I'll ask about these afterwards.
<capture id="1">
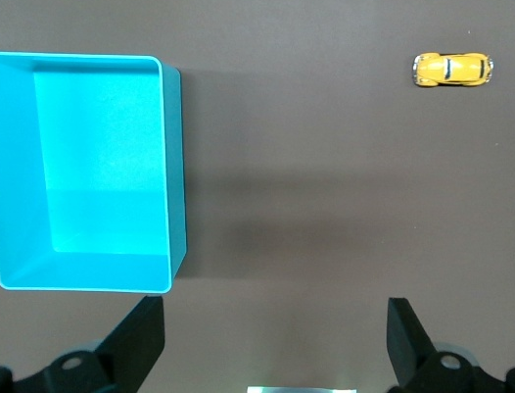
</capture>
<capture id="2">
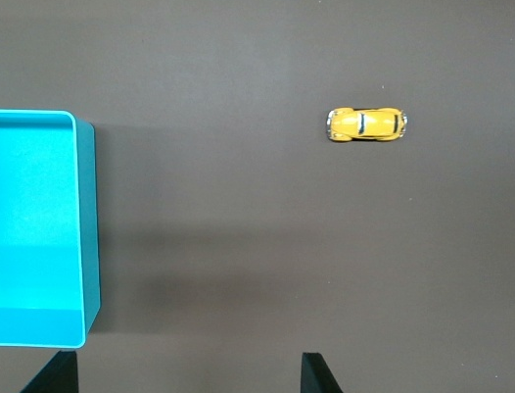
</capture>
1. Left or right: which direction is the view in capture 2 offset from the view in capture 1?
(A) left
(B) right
(B)
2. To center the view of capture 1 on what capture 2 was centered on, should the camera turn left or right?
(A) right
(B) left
(A)
